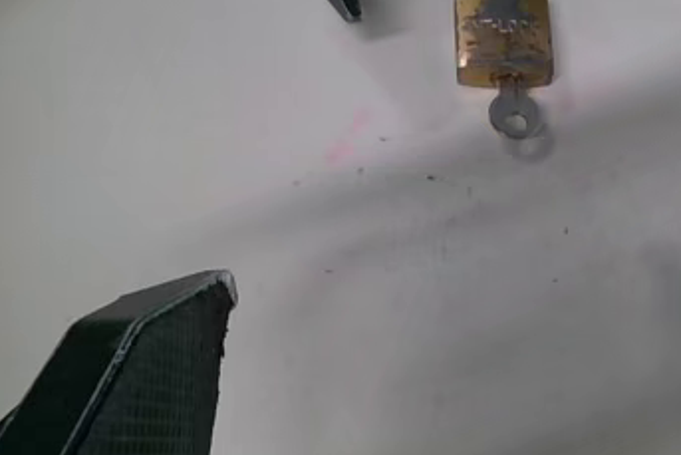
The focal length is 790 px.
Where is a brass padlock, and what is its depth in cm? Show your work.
Position in the image: (503, 22)
Opposite edges: (458, 42), (551, 39)
Span in the image = sqrt((551 - 458)**2 + (42 - 39)**2) = 93 px
Actual span ~ 2.3 cm
Depth = focal length * actual span / span in the image = 790 * 2.3 / 93 = 19.5 cm
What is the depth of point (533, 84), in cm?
18.9
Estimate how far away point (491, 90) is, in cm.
19.0
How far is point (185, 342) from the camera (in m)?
0.086
